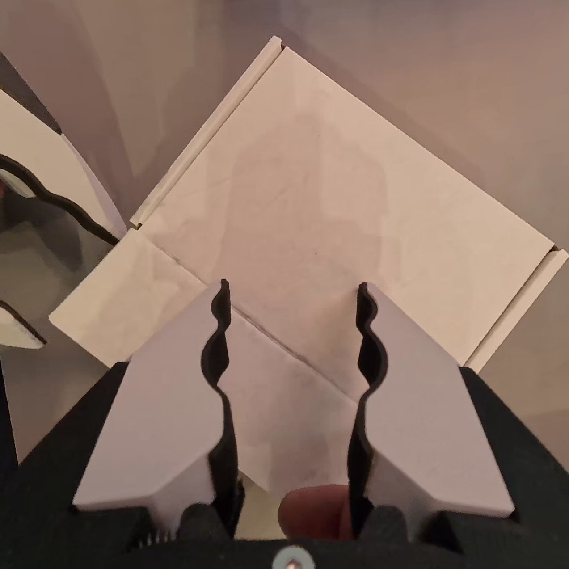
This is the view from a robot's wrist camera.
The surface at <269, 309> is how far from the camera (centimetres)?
The depth is 15.4 centimetres.
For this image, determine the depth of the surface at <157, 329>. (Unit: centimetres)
It's about 15.5 centimetres away.
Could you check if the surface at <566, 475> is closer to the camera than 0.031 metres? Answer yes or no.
No.
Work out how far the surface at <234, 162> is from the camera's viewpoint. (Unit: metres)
0.163 metres.
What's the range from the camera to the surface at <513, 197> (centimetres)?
It's roughly 21.3 centimetres from the lens.
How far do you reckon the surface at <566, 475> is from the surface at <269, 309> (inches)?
roughly 4.4 inches
